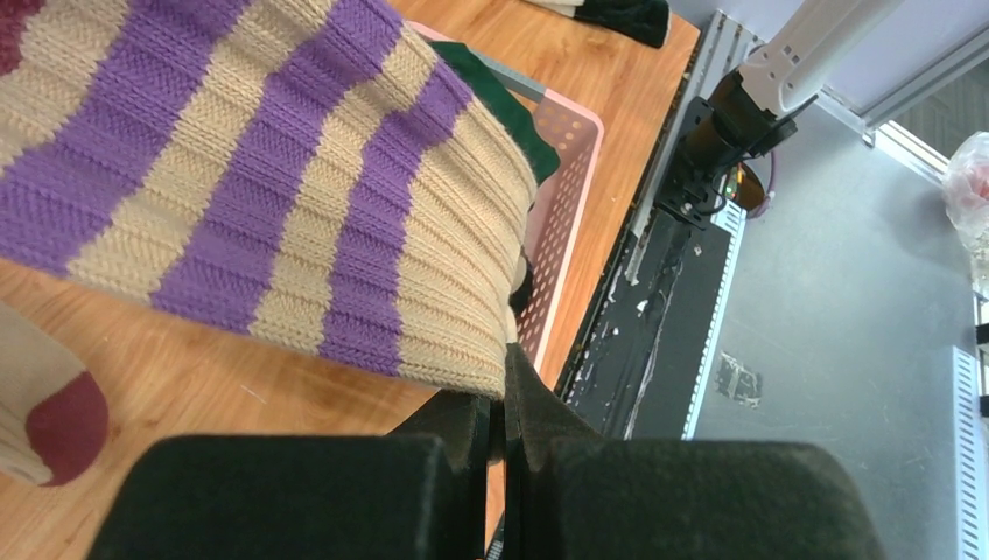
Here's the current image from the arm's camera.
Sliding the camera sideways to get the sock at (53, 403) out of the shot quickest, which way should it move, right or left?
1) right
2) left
1
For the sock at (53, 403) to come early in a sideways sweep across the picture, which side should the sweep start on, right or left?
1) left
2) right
1
